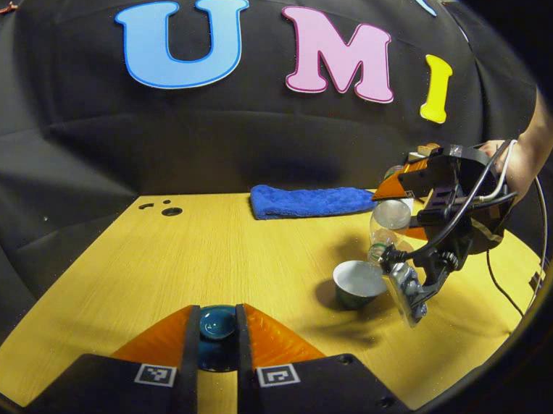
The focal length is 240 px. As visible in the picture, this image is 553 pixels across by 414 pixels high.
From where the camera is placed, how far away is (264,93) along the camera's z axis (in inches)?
20.53

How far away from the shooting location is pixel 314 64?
499mm

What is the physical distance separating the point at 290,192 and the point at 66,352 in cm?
66.8

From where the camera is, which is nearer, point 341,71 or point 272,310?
point 272,310

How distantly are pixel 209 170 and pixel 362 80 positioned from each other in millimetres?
541

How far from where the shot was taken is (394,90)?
57.6cm

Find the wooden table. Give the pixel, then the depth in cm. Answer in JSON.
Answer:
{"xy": [197, 263], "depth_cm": 37.1}

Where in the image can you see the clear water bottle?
[386, 226]

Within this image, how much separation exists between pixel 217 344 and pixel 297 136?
0.598 metres

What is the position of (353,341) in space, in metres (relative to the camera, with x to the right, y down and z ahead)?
(0.106, 0.181, 0.229)

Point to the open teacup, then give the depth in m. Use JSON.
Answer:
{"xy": [359, 283], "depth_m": 0.306}

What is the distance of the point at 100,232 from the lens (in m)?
0.569

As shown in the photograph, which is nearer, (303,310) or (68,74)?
(303,310)

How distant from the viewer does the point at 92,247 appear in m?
0.361

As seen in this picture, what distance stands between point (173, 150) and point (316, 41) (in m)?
0.519

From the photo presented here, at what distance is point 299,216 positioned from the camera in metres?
0.577

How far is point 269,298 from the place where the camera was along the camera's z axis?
30.6 cm

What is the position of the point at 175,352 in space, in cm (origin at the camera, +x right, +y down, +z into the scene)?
(-3.9, 7.4, 7.7)

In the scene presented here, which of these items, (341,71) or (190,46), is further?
(341,71)

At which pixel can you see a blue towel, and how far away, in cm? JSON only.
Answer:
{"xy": [310, 201], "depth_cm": 64.6}

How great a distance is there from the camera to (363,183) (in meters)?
0.758
